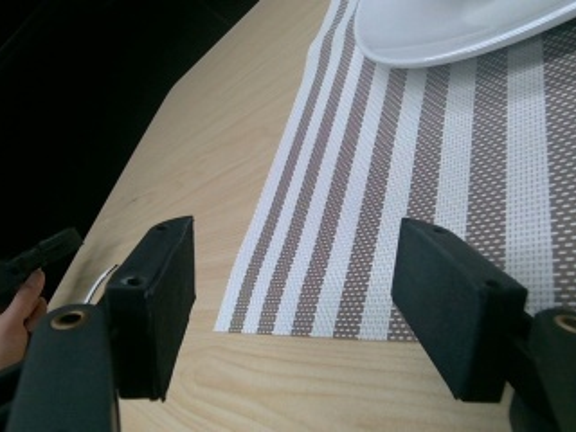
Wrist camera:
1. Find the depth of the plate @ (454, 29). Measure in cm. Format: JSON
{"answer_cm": 17.5}
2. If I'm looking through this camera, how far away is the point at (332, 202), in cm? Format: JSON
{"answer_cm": 18.7}
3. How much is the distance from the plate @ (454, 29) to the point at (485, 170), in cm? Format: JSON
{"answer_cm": 7.7}
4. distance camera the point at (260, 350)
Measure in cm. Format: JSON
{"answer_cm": 16.8}
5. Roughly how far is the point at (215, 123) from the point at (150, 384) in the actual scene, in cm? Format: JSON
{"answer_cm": 36.2}
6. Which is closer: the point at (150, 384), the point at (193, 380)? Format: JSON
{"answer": "point at (150, 384)"}
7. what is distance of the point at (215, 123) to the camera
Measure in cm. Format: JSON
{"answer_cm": 40.6}
